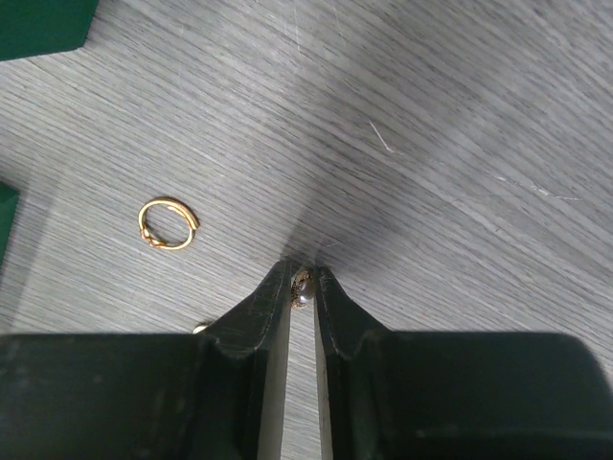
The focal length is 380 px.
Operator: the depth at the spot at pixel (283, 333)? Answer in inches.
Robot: 4.2 in
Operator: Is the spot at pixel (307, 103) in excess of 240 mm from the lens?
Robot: no
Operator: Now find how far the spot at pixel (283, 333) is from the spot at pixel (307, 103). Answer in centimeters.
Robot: 7.0 cm
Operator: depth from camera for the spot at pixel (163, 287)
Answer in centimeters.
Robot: 16.0 cm
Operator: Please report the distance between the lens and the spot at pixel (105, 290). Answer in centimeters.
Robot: 16.3 cm
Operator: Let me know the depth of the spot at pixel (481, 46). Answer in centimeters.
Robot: 10.6 cm
